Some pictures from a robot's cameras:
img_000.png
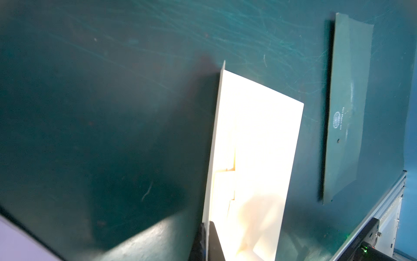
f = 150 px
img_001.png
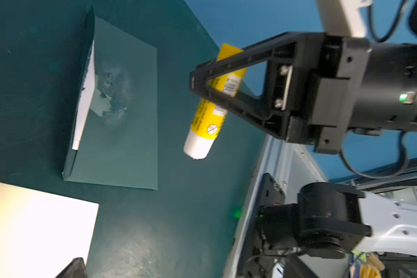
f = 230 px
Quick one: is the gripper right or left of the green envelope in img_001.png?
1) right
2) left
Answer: 1)
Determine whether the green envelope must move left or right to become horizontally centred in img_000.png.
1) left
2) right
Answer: 1)
